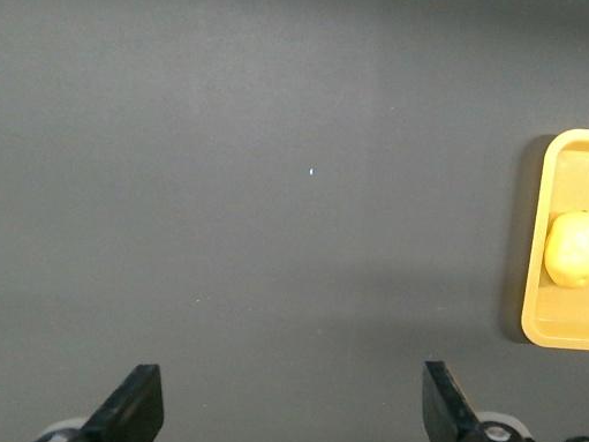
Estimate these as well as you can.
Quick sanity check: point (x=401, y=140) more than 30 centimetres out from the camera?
Yes.
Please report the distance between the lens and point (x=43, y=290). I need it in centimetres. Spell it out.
Fifty-nine centimetres.
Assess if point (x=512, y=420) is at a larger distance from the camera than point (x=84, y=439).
Yes.
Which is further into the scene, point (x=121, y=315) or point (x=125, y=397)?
Point (x=121, y=315).
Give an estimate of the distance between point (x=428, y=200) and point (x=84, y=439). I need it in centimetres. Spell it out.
Forty-eight centimetres.
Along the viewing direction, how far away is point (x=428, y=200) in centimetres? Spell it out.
Fifty-four centimetres.
